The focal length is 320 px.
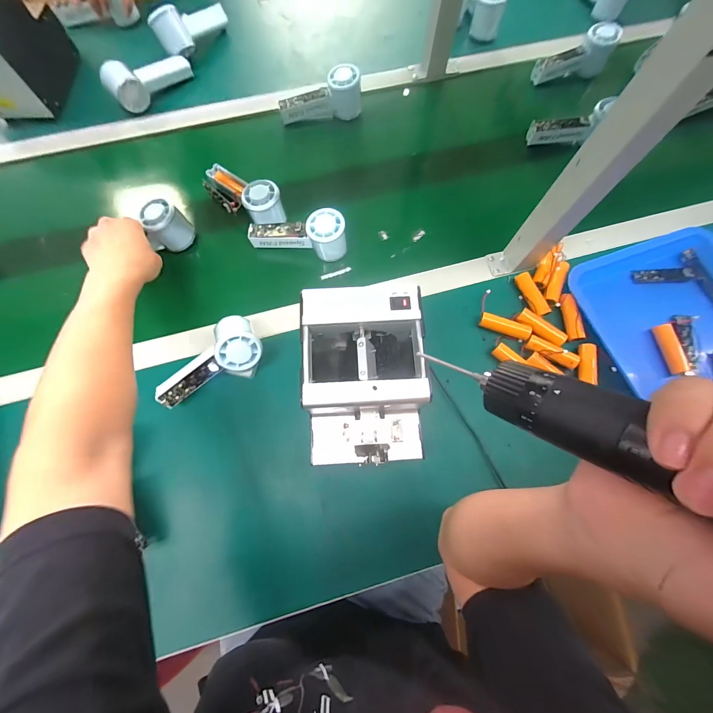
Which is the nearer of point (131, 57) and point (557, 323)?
point (557, 323)

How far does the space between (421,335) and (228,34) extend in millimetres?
829

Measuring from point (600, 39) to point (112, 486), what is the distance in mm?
1013

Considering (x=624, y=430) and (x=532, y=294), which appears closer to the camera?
(x=624, y=430)

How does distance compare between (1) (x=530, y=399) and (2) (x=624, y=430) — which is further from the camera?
(1) (x=530, y=399)

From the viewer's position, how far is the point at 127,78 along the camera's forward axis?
22.01 inches

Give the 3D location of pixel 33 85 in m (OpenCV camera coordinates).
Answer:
(-0.543, -0.455, 0.530)

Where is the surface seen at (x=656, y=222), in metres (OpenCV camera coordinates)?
(0.490, -0.219, 0.516)

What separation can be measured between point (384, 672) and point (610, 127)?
555 mm

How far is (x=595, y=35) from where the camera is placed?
0.59 metres

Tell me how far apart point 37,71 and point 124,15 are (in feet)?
0.79

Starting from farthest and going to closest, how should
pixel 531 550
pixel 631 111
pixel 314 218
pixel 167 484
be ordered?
1. pixel 314 218
2. pixel 167 484
3. pixel 631 111
4. pixel 531 550

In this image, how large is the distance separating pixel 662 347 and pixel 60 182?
1.27 metres

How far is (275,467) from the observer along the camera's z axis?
0.45 metres

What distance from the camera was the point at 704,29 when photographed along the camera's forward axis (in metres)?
0.22

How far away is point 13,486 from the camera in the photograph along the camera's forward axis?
8.62 inches

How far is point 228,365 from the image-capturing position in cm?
41.1

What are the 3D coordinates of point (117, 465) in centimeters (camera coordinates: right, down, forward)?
(-20.2, 9.2, 26.6)

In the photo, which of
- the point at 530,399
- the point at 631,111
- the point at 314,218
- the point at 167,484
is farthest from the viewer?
the point at 314,218

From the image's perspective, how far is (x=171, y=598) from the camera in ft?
1.26

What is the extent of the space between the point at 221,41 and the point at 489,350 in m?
0.83

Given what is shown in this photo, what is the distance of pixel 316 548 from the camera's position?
0.43 m

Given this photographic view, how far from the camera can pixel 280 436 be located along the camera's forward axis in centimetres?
45.3
